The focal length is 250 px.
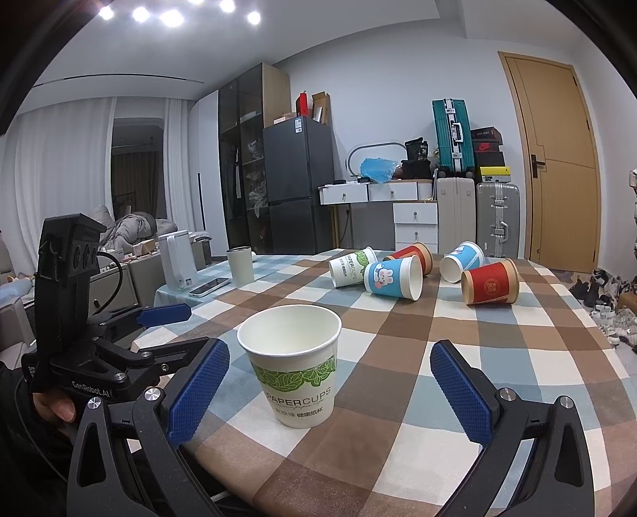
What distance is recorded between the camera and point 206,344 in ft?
0.322

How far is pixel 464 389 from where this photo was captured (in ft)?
0.241

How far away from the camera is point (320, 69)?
212.0 centimetres

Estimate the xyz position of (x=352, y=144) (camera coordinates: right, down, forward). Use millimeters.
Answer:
(247, -1356, 2268)

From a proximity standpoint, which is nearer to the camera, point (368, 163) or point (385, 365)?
point (385, 365)

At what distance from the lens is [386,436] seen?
15.2 cm

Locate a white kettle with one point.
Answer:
(177, 259)

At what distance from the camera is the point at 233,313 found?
39.4 cm

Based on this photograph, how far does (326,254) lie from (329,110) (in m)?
2.281

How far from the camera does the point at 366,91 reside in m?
2.000

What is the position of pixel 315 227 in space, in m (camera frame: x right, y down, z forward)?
(-0.128, -0.437, 2.213)

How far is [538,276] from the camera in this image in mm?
412

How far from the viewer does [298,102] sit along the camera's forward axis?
215.6cm

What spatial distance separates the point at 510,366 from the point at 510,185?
69.35 inches

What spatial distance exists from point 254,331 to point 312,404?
0.071 m

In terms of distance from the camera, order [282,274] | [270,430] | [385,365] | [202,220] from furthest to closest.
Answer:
[202,220] > [282,274] > [385,365] > [270,430]

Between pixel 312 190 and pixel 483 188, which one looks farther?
pixel 312 190

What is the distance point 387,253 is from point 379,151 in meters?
1.801

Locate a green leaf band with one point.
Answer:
(289, 379)
